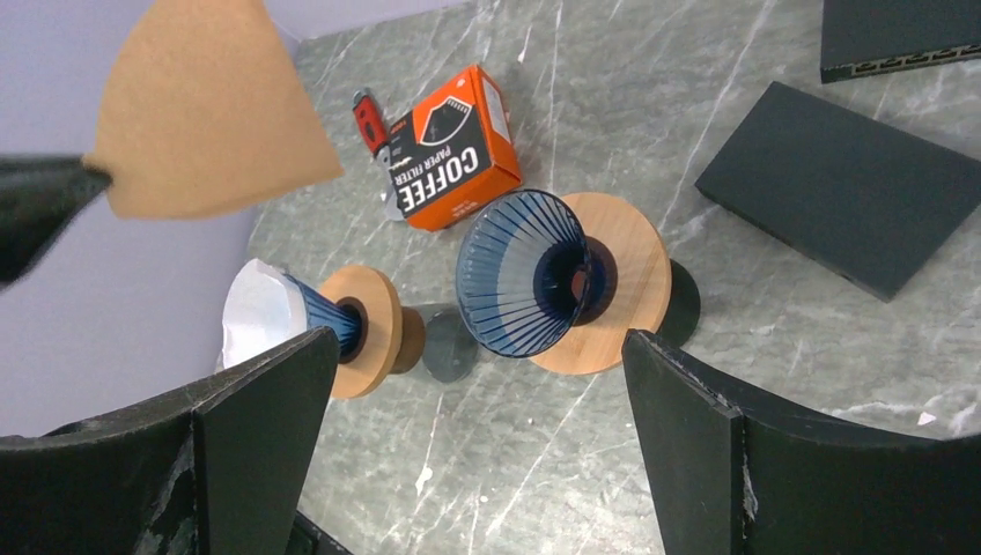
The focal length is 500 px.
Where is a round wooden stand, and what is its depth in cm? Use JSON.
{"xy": [359, 288], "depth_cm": 45.1}
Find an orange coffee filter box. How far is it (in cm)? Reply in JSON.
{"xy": [455, 170], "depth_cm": 53.5}
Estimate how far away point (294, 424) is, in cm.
11.9
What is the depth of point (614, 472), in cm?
43.2
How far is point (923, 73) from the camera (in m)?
0.358
